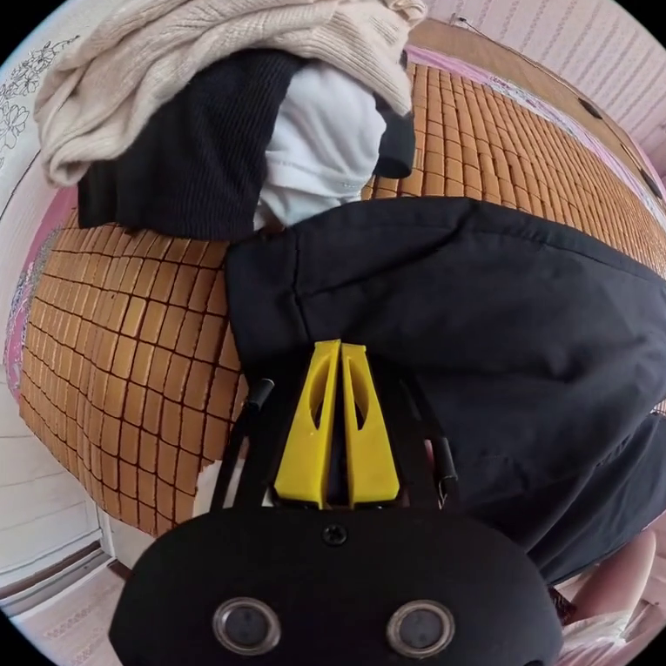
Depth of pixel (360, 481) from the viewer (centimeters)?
about 6.1cm

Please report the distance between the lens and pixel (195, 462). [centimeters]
about 15.7cm

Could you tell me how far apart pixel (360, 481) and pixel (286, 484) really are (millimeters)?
about 21mm

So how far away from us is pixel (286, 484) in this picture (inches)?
about 2.4in

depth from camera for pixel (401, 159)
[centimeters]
about 15.8cm

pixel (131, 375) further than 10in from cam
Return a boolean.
false

